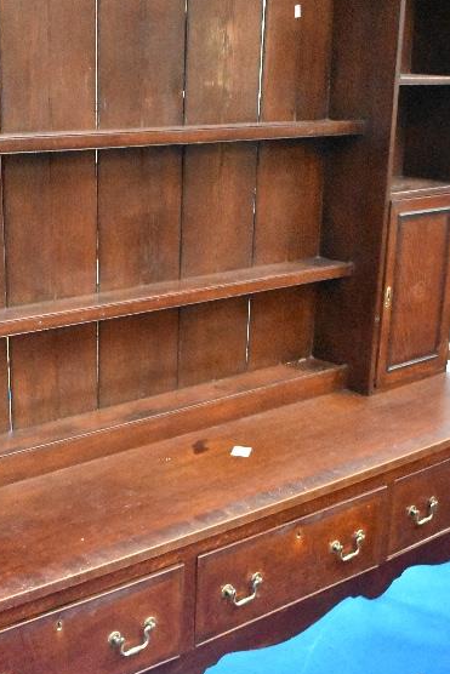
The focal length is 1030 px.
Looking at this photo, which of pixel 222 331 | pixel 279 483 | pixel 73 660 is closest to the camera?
pixel 73 660

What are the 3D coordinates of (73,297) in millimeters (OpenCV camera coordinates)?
(-380, -99, 2560)

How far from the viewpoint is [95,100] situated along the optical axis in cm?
250

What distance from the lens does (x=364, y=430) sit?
9.40 feet

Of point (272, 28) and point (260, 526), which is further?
point (272, 28)

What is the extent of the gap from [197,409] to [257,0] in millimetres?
1098

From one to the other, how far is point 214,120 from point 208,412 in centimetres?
78

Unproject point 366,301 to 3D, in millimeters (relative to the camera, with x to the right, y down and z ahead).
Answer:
(417, -104, 3078)

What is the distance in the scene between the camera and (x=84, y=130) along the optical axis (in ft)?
7.99

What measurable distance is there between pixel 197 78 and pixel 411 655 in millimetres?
1930

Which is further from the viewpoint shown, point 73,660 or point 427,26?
point 427,26

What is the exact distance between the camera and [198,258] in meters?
2.84

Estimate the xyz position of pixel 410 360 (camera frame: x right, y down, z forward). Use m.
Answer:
(0.58, 0.08, 3.27)

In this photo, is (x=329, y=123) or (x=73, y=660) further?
(x=329, y=123)

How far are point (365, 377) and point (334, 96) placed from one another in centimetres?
83

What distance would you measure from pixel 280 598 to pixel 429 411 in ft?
2.75

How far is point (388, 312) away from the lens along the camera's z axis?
3116mm

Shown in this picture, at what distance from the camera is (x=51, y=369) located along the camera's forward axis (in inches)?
101

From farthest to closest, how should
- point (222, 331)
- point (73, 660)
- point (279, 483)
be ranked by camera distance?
1. point (222, 331)
2. point (279, 483)
3. point (73, 660)

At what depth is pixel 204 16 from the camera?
2684mm

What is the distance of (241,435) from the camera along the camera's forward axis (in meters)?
2.79

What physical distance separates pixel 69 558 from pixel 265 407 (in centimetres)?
103

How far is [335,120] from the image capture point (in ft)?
9.76
